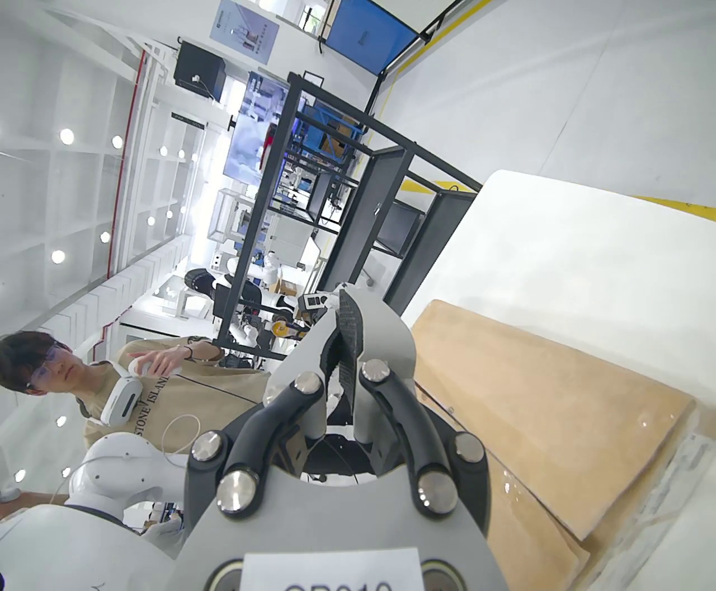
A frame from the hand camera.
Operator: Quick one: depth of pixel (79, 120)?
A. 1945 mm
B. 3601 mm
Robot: B. 3601 mm
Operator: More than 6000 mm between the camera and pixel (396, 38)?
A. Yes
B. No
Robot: B. No
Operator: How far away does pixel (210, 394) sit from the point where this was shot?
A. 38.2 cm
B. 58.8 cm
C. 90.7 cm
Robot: C. 90.7 cm
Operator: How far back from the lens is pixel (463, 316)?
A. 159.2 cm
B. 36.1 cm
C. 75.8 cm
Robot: B. 36.1 cm
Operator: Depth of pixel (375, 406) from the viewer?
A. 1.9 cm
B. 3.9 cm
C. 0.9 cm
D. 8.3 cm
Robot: D. 8.3 cm
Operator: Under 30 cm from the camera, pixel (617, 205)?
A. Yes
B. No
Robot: B. No
